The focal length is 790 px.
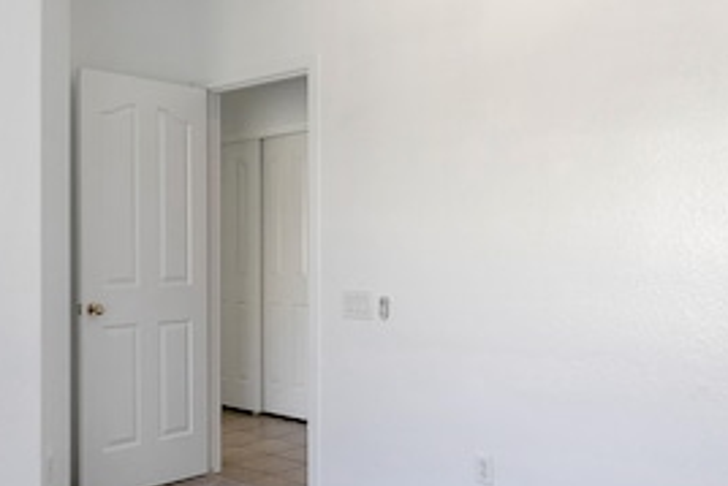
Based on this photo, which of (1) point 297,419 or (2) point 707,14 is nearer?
(2) point 707,14

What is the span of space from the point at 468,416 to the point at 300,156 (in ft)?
9.86

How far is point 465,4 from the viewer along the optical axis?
333 centimetres

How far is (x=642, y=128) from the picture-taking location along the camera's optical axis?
2.91m

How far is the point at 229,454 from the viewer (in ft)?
15.7

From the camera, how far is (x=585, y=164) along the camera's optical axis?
3.02 metres

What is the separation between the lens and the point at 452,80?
336 cm

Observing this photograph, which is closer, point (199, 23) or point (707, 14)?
point (707, 14)

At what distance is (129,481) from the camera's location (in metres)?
3.87

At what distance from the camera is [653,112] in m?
2.89

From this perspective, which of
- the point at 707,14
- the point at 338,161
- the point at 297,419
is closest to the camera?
the point at 707,14

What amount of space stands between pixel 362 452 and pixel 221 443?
1535mm

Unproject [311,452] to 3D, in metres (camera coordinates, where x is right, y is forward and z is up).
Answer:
(-0.27, 3.79, -1.02)

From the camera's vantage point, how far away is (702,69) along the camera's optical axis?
2.80 meters

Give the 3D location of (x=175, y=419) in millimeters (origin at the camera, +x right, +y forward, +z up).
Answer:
(-1030, 4130, -956)

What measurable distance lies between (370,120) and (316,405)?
1387 mm

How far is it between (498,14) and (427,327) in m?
1.30

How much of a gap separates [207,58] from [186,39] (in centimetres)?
18

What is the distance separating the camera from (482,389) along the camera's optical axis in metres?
3.27

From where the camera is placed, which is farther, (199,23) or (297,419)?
(297,419)

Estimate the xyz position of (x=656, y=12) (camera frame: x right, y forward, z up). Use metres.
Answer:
(0.98, 2.89, 0.79)

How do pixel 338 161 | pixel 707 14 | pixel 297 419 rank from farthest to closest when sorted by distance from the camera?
pixel 297 419 → pixel 338 161 → pixel 707 14

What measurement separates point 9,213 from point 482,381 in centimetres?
198
